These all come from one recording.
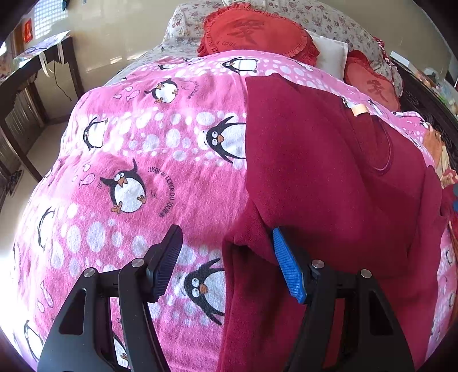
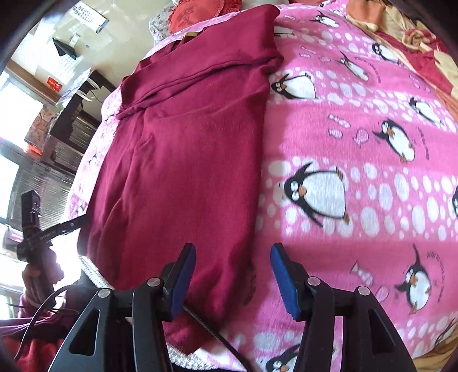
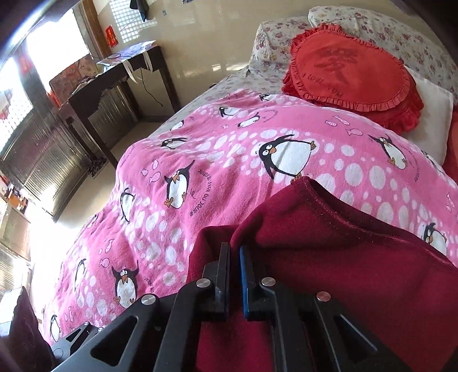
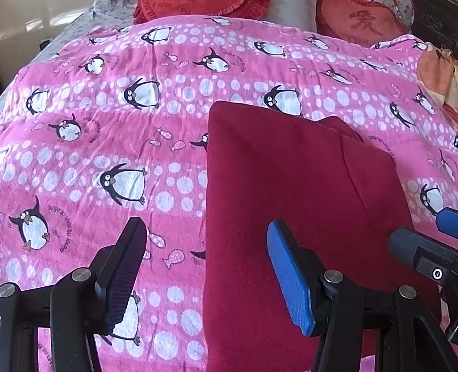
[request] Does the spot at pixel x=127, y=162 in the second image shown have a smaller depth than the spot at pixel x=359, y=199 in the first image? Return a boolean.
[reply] False
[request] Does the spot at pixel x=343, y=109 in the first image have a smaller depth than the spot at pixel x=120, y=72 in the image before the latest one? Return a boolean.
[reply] True
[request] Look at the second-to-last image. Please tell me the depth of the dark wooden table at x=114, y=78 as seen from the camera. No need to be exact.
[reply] 31 inches
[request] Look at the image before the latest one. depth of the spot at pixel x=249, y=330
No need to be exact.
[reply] 3 inches
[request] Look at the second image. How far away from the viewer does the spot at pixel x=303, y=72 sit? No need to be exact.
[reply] 6 inches
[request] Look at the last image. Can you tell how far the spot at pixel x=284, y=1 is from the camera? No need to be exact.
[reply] 27 inches
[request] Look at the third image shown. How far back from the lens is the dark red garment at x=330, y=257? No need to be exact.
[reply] 4 inches
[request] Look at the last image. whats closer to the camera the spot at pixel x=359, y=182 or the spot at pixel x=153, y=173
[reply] The spot at pixel x=359, y=182
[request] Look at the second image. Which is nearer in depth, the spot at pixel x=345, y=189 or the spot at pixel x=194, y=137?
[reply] The spot at pixel x=345, y=189
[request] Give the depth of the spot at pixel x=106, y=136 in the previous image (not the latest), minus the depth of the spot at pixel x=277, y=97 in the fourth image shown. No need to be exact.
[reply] 49 inches
